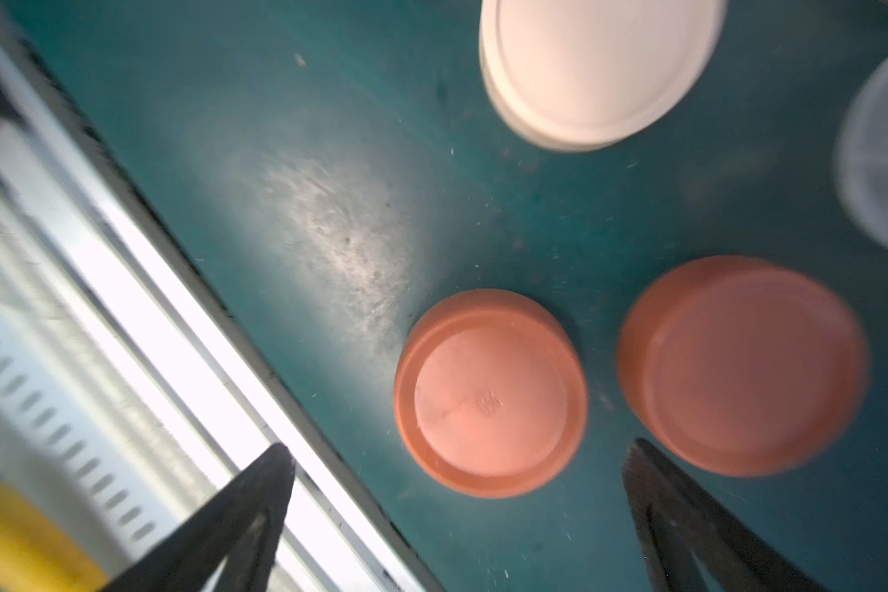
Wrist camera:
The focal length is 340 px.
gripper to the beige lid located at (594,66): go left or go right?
right

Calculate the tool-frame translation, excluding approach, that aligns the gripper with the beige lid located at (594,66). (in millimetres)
right: 49 millimeters, up: 95 millimeters

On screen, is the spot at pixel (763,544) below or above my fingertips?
below

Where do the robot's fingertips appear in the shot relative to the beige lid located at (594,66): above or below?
below

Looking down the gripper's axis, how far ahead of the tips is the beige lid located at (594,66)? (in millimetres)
~72 millimeters

